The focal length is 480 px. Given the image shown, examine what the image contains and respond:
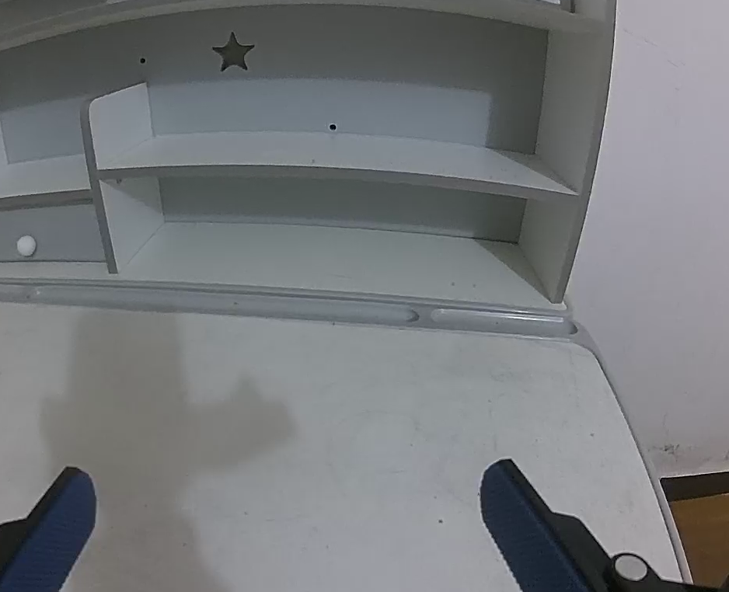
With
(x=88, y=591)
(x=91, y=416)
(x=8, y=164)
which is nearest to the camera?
(x=88, y=591)

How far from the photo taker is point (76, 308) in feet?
1.388

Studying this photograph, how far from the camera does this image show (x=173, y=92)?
51.5 centimetres

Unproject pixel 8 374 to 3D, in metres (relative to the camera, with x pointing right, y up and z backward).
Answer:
(-0.310, -0.063, -0.328)

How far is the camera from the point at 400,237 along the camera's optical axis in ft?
1.962

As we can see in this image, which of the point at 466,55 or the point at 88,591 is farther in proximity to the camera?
the point at 466,55

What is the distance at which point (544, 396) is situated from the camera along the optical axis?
1.200ft

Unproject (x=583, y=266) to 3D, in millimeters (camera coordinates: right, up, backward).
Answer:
(328, 49, -660)

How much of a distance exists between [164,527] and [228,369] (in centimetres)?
14.9

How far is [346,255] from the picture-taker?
545 mm

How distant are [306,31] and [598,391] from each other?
0.475 metres

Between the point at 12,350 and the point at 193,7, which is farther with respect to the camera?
the point at 193,7

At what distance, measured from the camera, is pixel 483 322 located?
0.451 meters

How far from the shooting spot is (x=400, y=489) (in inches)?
11.13

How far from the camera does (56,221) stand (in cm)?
46.0

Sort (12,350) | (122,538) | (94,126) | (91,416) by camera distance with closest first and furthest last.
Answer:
1. (122,538)
2. (91,416)
3. (12,350)
4. (94,126)

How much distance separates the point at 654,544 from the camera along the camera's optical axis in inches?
9.64

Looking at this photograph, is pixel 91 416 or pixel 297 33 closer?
pixel 91 416

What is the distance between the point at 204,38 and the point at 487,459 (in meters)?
0.526

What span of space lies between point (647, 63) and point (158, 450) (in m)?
0.696

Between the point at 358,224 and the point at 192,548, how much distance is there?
45.3cm

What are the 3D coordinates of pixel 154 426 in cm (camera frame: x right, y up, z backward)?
(-14.8, -9.1, -30.5)

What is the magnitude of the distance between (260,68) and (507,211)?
0.349 meters
